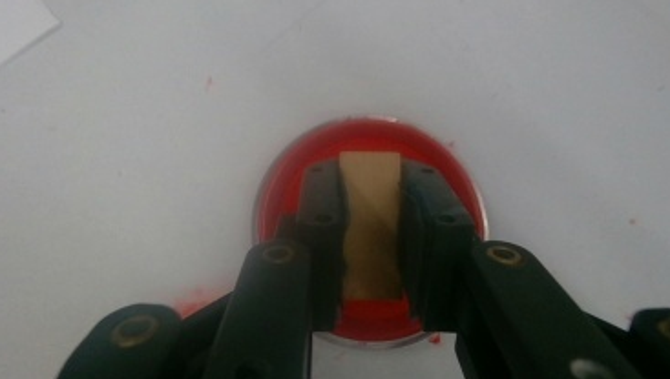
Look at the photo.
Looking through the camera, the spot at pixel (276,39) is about 169 millimetres away.
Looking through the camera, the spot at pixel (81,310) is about 140 millimetres away.
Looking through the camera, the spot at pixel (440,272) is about 77 millimetres away.
